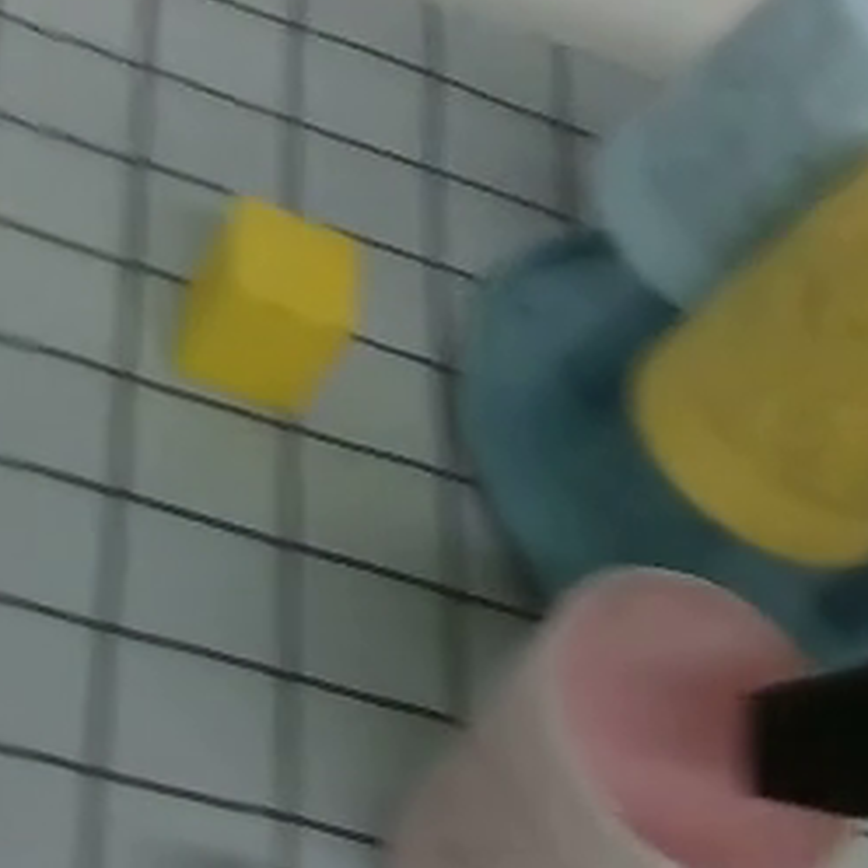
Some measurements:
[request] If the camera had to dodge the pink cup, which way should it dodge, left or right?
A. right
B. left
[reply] B
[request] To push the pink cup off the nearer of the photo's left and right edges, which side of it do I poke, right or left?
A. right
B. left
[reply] B
